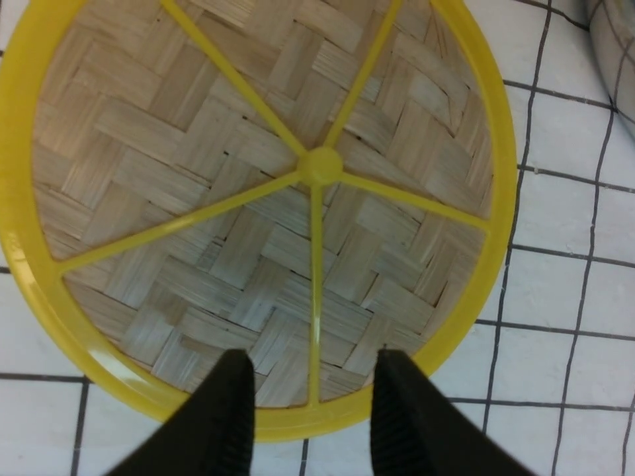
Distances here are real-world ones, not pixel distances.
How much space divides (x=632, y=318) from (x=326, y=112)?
21.2 cm

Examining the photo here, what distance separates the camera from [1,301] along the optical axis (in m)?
0.212

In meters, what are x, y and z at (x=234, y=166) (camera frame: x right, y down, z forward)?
(-0.029, -0.025, 0.210)

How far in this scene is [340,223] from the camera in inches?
8.84

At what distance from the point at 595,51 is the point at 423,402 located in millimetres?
264

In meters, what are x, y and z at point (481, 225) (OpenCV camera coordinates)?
(0.072, -0.005, 0.263)

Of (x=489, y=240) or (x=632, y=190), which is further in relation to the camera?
(x=632, y=190)

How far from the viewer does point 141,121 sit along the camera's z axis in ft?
0.673

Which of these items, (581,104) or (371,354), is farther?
(581,104)

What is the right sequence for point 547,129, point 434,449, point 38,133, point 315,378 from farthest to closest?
1. point 547,129
2. point 315,378
3. point 38,133
4. point 434,449

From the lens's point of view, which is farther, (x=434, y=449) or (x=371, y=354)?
(x=371, y=354)

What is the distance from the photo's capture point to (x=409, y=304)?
24.8 cm

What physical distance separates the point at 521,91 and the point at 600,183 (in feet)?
0.216

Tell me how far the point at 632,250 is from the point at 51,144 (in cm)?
28.4

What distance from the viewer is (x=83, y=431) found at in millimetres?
224

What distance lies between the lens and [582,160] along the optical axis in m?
0.304

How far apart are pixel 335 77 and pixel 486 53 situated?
0.082 m

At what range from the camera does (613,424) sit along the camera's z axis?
0.322 m

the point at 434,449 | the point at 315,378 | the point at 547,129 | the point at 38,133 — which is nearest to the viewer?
the point at 434,449

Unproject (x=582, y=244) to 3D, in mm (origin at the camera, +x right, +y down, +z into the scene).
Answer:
(134, 4, 308)

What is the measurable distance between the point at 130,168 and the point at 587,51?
9.10 inches

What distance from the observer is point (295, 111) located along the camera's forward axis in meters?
0.217

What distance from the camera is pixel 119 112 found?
8.03 inches
